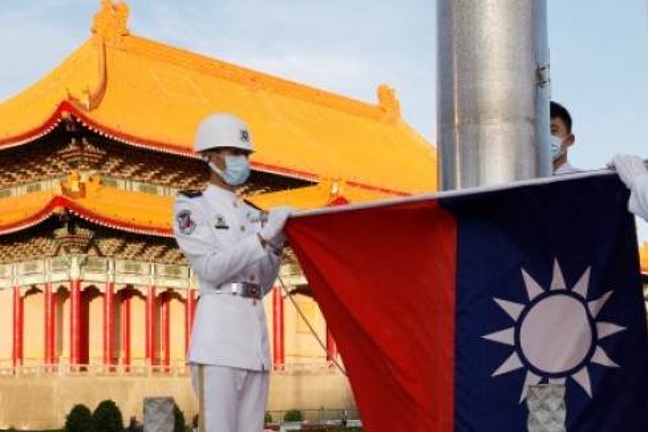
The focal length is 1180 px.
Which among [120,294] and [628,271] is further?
[120,294]

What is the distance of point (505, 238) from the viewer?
18.1 ft

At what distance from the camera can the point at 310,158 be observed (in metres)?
38.0

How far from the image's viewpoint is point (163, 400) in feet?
16.9

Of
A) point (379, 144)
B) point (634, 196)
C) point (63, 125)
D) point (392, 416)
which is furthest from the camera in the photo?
point (379, 144)

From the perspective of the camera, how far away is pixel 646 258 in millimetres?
45138

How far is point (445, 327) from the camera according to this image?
5.60m

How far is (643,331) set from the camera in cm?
538

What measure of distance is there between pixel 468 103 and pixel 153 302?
29657mm

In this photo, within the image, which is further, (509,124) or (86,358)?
(86,358)

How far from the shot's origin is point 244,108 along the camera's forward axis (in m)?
40.1

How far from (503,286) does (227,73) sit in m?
35.8

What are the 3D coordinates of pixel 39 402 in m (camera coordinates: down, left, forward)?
(5.04, 7.73, 31.82)

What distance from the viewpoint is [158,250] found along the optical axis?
114 feet

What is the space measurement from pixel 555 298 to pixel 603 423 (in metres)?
0.61

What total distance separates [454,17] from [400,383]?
1.91 metres

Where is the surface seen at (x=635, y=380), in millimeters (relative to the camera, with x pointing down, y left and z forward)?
(751, -1421, 5389)

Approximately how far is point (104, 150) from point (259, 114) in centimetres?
833

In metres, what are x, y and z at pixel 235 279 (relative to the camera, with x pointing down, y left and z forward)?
(0.33, 0.46, 6.16)

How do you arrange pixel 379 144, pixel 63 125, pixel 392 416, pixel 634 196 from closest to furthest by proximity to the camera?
pixel 634 196 → pixel 392 416 → pixel 63 125 → pixel 379 144

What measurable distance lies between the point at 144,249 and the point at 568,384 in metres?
29.8

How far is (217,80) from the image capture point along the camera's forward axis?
4034 cm
